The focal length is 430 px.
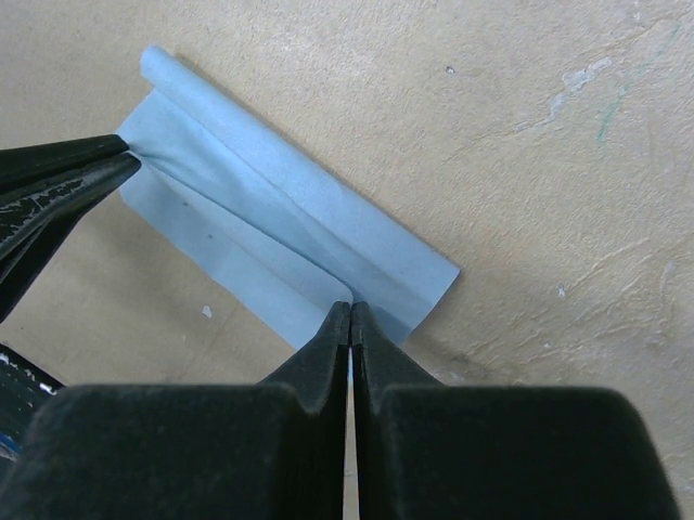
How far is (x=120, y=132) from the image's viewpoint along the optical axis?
6.52 inches

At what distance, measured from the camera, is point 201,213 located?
0.565ft

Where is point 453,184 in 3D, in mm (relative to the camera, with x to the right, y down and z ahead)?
(33, -27, 142)

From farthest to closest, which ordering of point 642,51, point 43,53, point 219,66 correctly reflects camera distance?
point 43,53 > point 219,66 > point 642,51

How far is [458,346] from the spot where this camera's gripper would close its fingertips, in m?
0.042

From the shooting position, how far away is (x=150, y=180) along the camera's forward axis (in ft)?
0.588

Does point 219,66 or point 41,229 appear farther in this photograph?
point 219,66

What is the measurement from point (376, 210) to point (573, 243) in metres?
0.065

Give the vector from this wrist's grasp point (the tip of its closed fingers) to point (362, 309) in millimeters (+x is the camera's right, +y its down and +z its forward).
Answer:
(4, -2, -14)

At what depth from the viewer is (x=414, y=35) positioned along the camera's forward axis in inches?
5.23

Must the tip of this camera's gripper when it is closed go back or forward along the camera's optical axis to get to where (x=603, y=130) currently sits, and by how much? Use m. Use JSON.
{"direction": "back", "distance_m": 0.026}

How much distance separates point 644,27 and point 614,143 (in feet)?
0.099

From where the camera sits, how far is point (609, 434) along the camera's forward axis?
0.105 feet

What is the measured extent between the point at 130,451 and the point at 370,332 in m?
0.083

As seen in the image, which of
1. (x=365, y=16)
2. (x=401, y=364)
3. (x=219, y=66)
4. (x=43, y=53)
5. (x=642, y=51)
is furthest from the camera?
(x=43, y=53)

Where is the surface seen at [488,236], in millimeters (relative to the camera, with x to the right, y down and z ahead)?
(45, -10, 143)

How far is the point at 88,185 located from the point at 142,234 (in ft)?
0.191

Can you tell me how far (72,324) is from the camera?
22.5cm

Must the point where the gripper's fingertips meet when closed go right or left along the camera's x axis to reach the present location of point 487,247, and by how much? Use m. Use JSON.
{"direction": "right", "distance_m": 0.046}

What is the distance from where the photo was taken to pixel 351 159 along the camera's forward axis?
150 millimetres

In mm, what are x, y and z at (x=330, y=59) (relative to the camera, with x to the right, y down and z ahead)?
(-8, -70, 143)

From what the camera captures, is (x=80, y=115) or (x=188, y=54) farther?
(x=80, y=115)

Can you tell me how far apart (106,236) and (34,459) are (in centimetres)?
19.4

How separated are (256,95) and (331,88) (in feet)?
0.097

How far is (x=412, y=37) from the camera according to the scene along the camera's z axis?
13.3 cm

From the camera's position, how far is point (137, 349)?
0.213 m

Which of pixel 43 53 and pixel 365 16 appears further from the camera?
pixel 43 53
